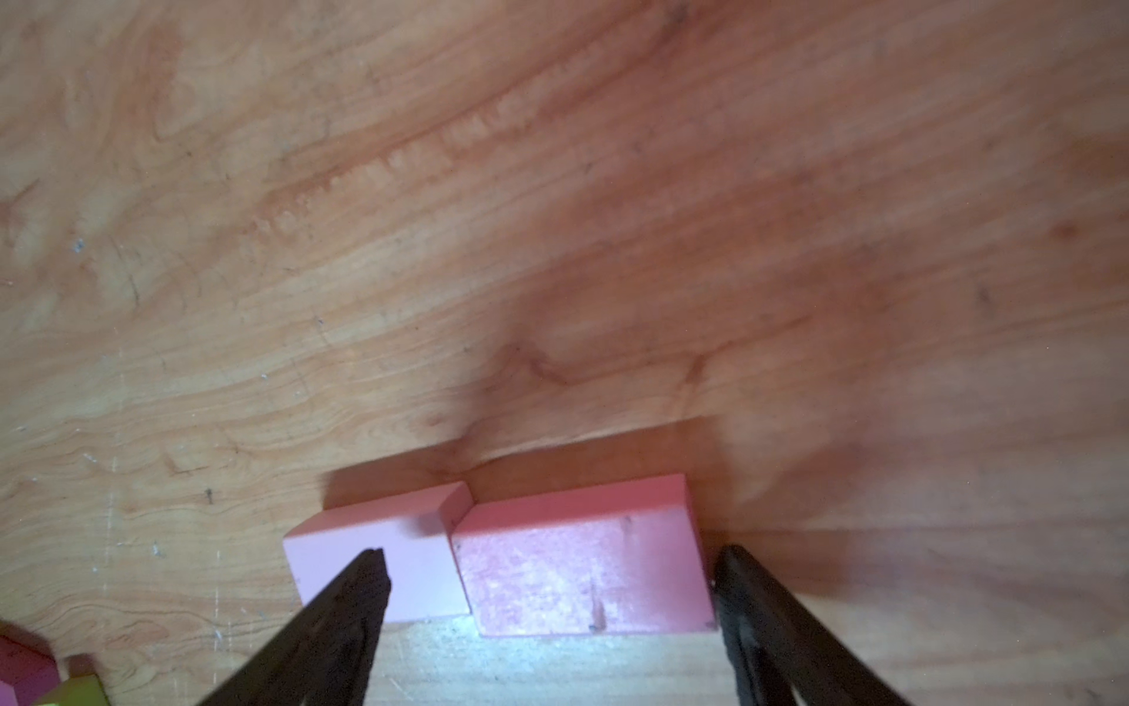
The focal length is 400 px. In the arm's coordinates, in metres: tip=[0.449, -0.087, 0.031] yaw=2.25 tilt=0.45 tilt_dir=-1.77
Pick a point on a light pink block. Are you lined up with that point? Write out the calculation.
Light pink block: pixel (574, 562)
Going straight down, the gripper lands at: (556, 572)
Gap right in the image ≈ 0.005 m
Gap up in the image ≈ 0.004 m
Image right, in the arm's axes = (cos(yaw), sin(yaw)) = (cos(2.25), sin(2.25)) = (-0.628, 0.778)
Image up, in the arm's axes = (-sin(yaw), cos(yaw)) = (-0.778, -0.628)
Move = gap right * image right + gap up * image up = 0.005 * (-0.628, 0.778) + 0.004 * (-0.778, -0.628) = (-0.006, 0.001) m
Target = tip + move = (0.449, -0.087) + (-0.006, 0.001) = (0.443, -0.086) m
Distance to move = sqrt((-0.006)^2 + 0.001^2) = 0.006 m
Lined up (within 0.02 m)? 0.006 < 0.02, so yes
